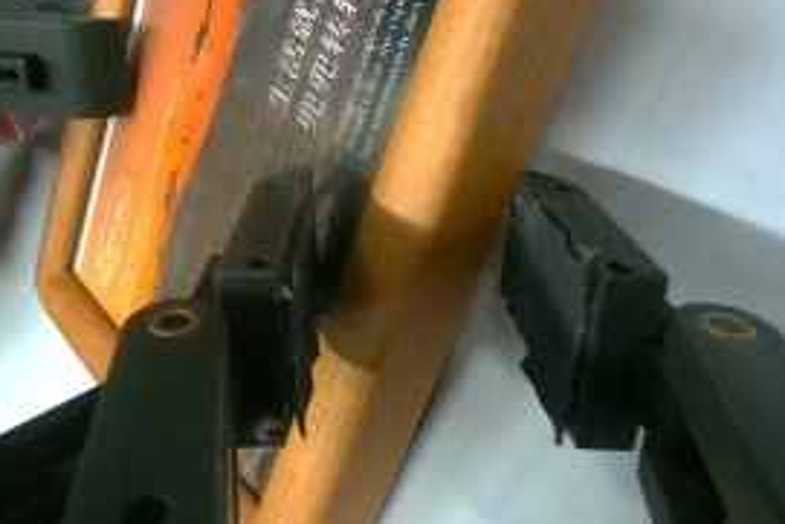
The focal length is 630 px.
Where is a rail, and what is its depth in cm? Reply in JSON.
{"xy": [462, 178], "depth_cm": 9.4}
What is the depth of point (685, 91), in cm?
11.2
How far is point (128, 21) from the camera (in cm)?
16.5
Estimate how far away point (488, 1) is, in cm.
9.0
